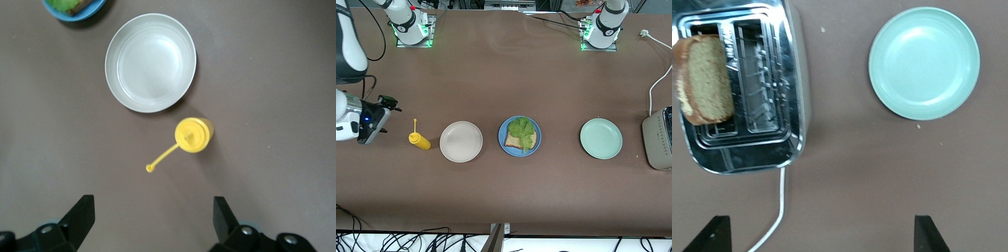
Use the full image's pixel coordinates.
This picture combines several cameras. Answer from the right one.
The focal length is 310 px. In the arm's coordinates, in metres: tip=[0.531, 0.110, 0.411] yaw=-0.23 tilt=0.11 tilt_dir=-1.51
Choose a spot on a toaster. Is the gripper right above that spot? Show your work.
Toaster: at (789, 68)
Where the gripper would land: (830, 93)
Offset right in the picture ≈ -0.048 m
Offset up in the picture ≈ 0.062 m
Picture right, in the arm's axes = (cos(yaw), sin(yaw)) = (cos(-0.23), sin(-0.23)) = (0.974, -0.228)
Picture up, in the arm's axes = (-sin(yaw), cos(yaw)) = (0.228, 0.974)
Move = offset right * picture right + offset up * picture up = -0.048 * (0.974, -0.228) + 0.062 * (0.228, 0.974) = (-0.033, 0.071) m
Target = tip + move = (0.531, 0.110) + (-0.033, 0.071) = (0.498, 0.181) m
Distance to move = sqrt((-0.033)^2 + 0.071^2) = 0.078 m
Lined up (within 0.02 m)? 0.078 >= 0.02, so no
